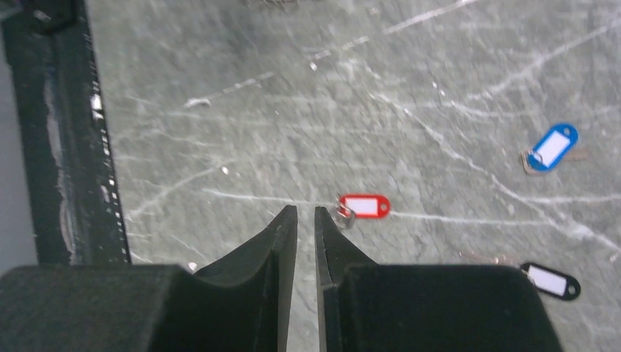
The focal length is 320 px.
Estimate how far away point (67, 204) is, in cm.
37.0
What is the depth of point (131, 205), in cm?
35.7
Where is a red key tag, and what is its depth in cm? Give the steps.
Pixel: (369, 205)
Edge pixels: (346, 206), (389, 206)
Size in pixels = 389 - 346 = 43 px
Physical size ~ 4.1 cm
Distance = focal length * physical size / size in pixels = 320 * 4.1 / 43 = 30.5 cm
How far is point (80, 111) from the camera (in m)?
0.382
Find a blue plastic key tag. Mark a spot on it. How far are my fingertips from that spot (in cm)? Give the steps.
Where the fingertips would meet: pixel (303, 214), depth ~ 14.9 cm
Blue plastic key tag: pixel (559, 139), depth ~ 27.3 cm
Forward = object depth - fingertip depth = 27.3 - 14.9 = 12.4 cm
Right of the fingertips ~ 21.7 cm
Down from the fingertips ~ -4.9 cm
Distance = sqrt(forward**2 + right**2 + down**2) = sqrt(12.4**2 + 21.7**2 + (-4.9)**2) = 25.5 cm
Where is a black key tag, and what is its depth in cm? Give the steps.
Pixel: (559, 285)
Edge pixels: (545, 293), (554, 269)
Size in pixels = sqrt((554 - 545)**2 + (293 - 269)**2) = 26 px
Physical size ~ 2.1 cm
Distance = focal length * physical size / size in pixels = 320 * 2.1 / 26 = 25.8 cm
